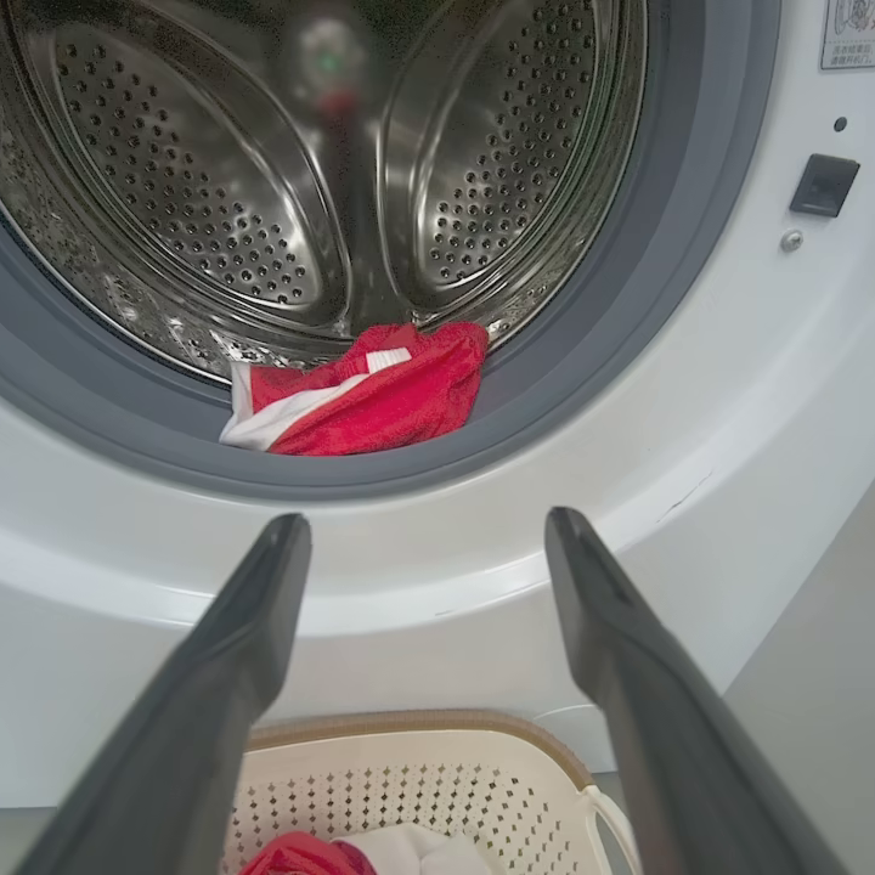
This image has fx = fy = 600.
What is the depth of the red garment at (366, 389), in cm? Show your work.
True span ≈ 12.1 cm
Opposite edges: (232, 404), (479, 377)
Span in the image = √((479 - 232)² + (404 - 377)²) = 248 px
Depth = focal length × true span / span in the image = 600 × 12.1 / 248 = 29.3 cm
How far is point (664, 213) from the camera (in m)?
0.23
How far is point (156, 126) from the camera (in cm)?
49.3
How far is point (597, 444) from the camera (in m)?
0.29
